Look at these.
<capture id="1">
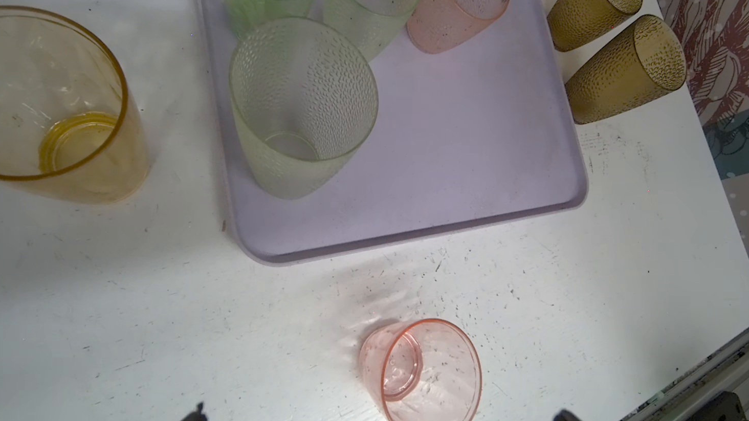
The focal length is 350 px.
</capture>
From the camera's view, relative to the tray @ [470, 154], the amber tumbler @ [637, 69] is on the right.
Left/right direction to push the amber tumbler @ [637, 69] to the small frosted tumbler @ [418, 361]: left.
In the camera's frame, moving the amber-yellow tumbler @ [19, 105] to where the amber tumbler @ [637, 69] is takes 0.463m right, 0.075m up and 0.124m forward.
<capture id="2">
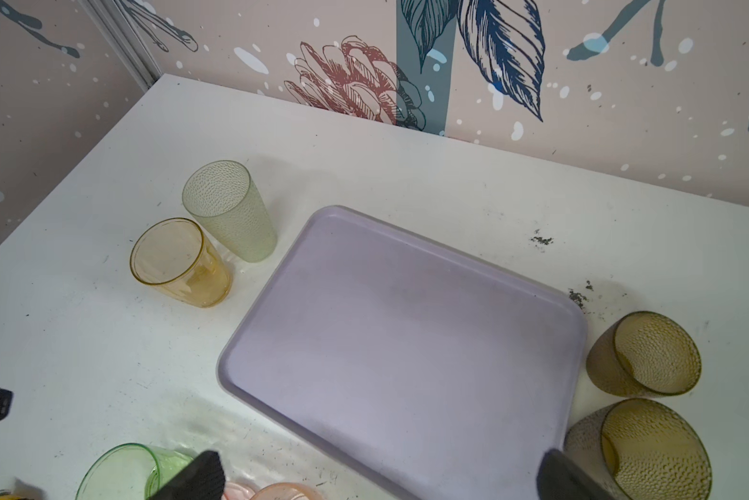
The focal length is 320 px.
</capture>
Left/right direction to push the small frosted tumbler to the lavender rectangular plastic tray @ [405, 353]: right.
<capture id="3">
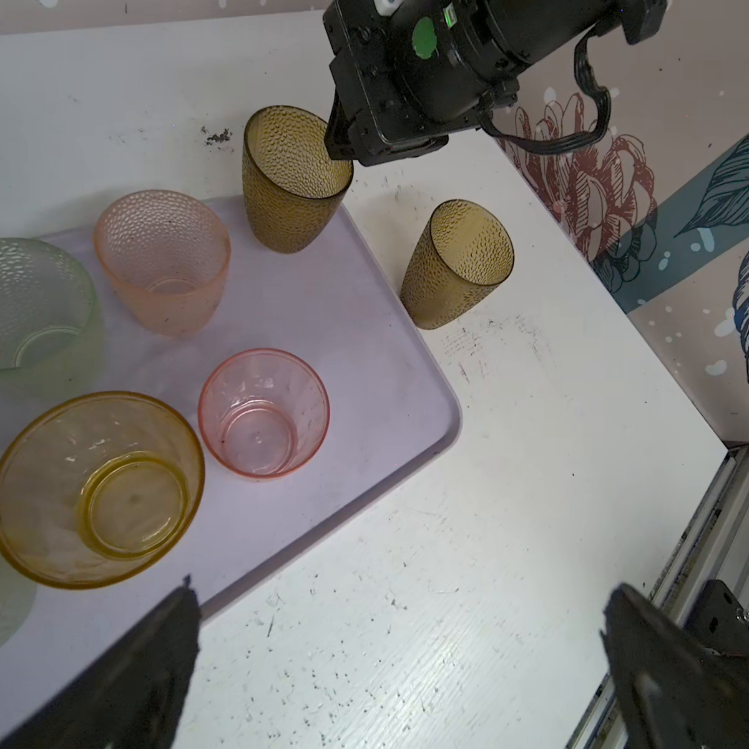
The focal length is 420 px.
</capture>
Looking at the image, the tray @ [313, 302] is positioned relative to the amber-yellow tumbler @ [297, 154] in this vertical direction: down.
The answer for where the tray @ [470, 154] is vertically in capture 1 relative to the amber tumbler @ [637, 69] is down.
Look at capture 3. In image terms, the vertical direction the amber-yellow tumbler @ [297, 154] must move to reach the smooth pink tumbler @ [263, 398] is down.
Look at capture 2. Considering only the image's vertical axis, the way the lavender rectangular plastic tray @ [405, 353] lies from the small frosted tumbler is down.
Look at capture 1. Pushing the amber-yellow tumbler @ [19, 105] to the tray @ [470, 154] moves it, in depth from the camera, farther
